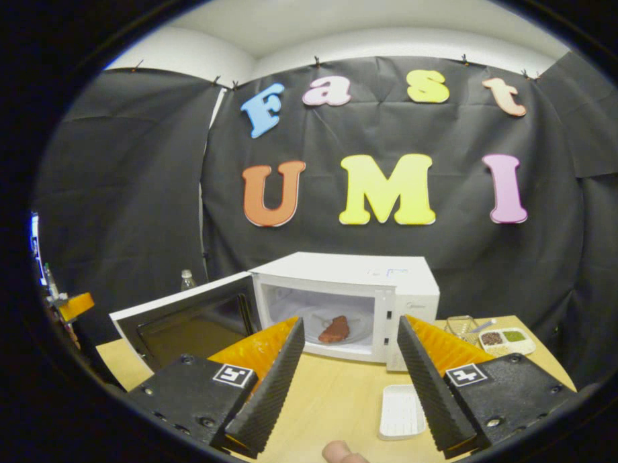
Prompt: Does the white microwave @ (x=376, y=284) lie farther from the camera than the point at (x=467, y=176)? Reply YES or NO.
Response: NO

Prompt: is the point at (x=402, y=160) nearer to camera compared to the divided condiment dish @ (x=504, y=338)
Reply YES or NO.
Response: NO

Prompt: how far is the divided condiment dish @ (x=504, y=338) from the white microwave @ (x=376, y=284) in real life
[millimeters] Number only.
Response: 504

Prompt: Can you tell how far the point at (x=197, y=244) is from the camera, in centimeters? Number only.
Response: 93.5

